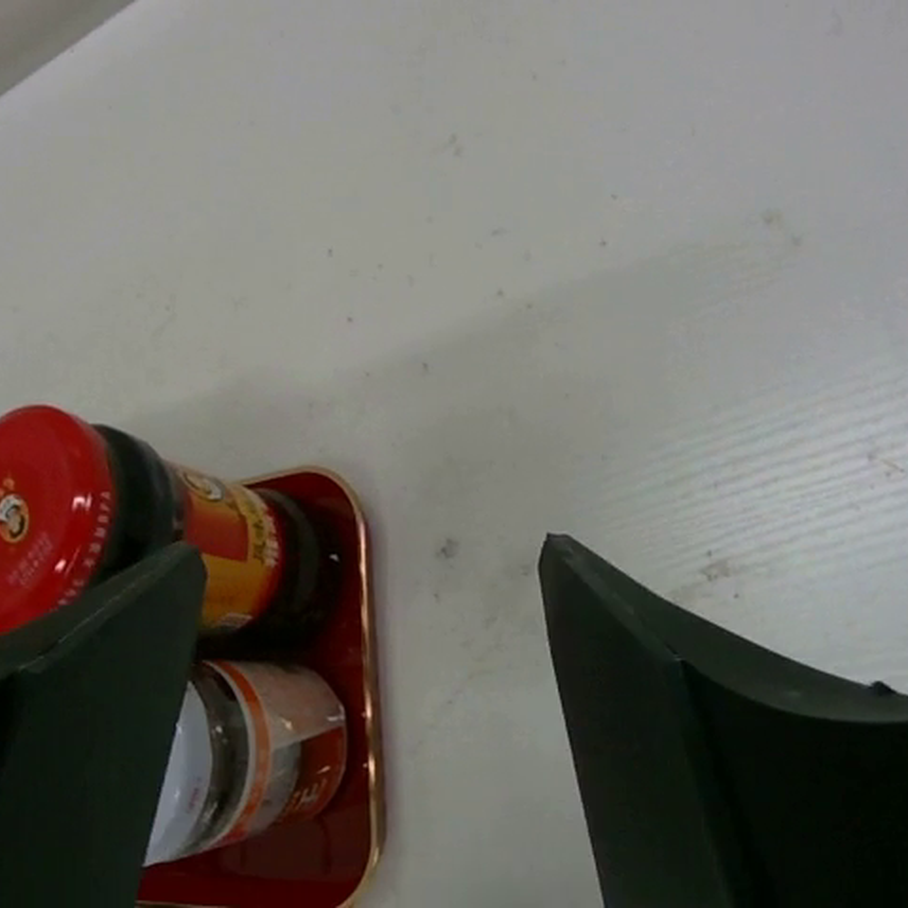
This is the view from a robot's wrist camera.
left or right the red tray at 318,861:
Left.
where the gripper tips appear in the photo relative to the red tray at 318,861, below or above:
Above.
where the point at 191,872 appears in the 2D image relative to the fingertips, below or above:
Below.
